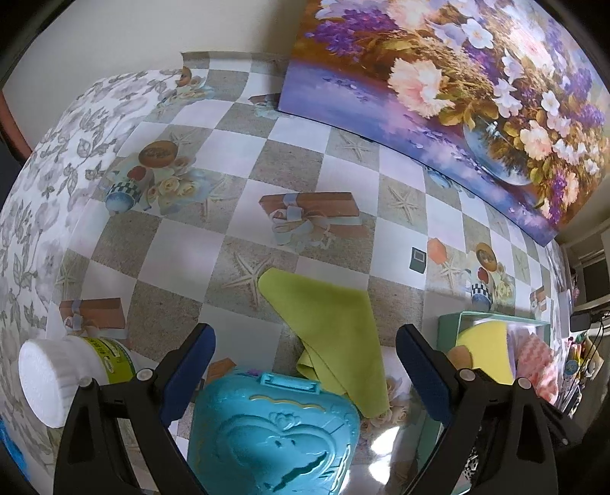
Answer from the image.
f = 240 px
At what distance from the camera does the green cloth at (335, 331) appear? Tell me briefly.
Looks like 17.9 cm.
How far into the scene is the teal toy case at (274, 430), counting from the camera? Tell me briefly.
8.2 cm from the camera.
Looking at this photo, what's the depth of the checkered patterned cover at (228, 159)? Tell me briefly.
Somewhere near 21.8 cm.
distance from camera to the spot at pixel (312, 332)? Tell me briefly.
It's about 17.8 cm away.
